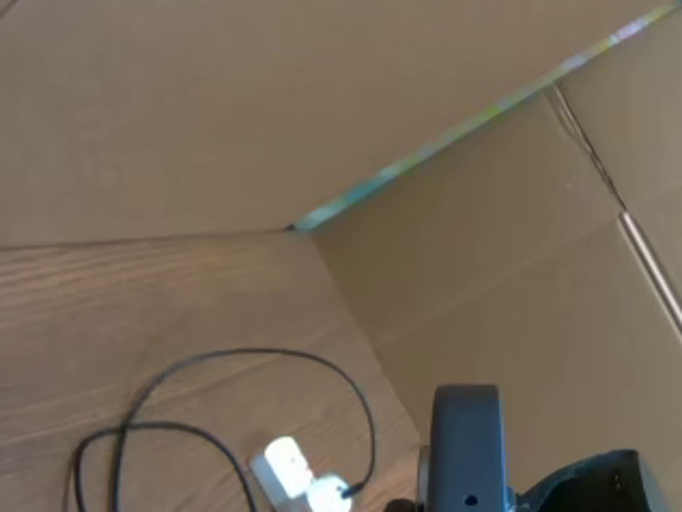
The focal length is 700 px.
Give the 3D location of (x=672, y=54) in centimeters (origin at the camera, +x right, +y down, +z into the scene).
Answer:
(45.3, -27.9, 90.5)

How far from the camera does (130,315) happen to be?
72.3 cm

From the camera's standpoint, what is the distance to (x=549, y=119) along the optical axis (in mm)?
982

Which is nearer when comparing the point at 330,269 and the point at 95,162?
the point at 95,162

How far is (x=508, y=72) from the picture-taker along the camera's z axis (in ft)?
2.79

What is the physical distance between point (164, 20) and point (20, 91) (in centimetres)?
9.2

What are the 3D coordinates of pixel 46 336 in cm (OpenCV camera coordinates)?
(-23.9, 6.8, 63.0)

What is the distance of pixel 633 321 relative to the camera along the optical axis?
94.7 cm

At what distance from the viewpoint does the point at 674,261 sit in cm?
91.9

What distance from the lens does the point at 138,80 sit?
496 millimetres

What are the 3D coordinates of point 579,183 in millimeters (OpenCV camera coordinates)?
(344, -105, 970)

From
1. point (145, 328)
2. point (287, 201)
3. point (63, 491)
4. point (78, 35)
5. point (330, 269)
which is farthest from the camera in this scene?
point (330, 269)

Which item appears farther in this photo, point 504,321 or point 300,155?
point 504,321

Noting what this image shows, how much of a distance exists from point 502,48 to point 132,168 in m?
0.40

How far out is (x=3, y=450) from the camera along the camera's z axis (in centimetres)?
54.4

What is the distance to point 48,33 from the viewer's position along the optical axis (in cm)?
41.5

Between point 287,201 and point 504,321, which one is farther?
point 504,321

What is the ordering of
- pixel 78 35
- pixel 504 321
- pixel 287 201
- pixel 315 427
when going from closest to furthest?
pixel 78 35 → pixel 315 427 → pixel 287 201 → pixel 504 321

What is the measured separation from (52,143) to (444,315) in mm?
673

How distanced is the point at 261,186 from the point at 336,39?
28.9 cm

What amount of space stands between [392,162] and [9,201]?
0.55 meters

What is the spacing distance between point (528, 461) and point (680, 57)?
0.63 metres

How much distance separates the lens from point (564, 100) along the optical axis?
0.97 metres
